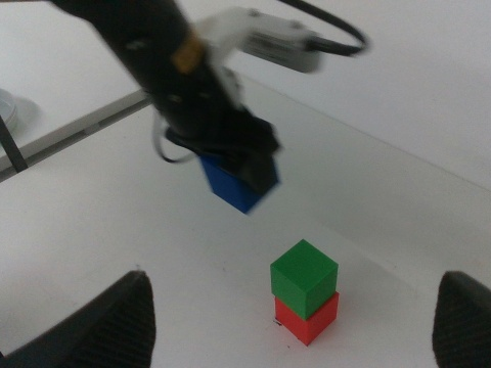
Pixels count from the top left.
Going by the hand-eye camera, the hand must shift toward the red cube at pixel (307, 328) down.
To bring the tool in line with the green cube at pixel (305, 270), nudge it right.
Measured sideways from the fingers, the position of the red cube at pixel (307, 328) is 1.3 in to the right.
